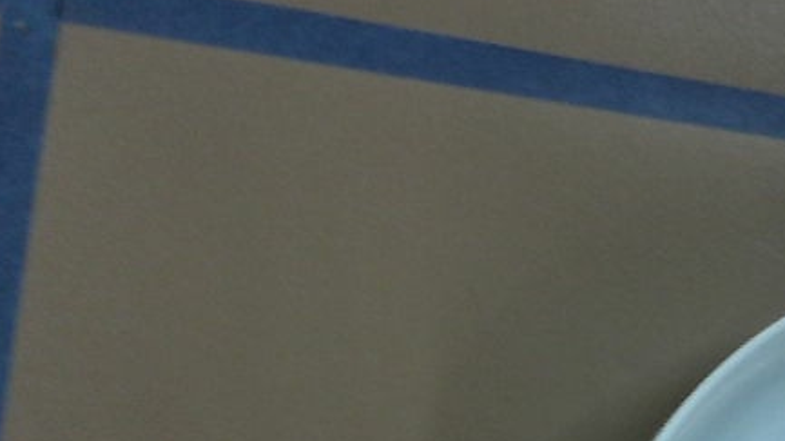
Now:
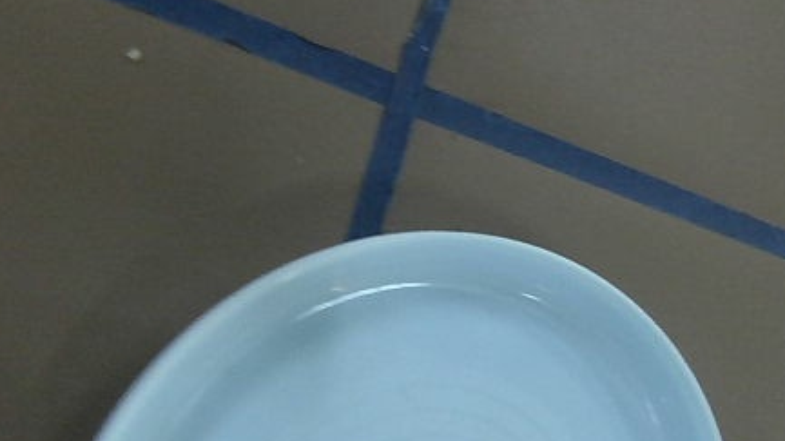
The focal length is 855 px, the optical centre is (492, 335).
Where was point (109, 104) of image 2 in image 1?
out of view
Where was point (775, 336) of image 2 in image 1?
out of view
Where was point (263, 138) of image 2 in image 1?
out of view
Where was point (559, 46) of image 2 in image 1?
out of view
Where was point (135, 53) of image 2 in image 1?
out of view
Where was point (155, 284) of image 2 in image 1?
out of view
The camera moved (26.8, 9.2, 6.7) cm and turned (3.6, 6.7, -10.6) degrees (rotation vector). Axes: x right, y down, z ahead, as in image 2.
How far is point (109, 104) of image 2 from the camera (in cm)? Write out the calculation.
In image 1: out of view, so can't triangulate
Depth ≈ 20.9 cm
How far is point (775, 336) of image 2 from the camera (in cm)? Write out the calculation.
In image 1: out of view, so can't triangulate
Depth ≈ 29.6 cm
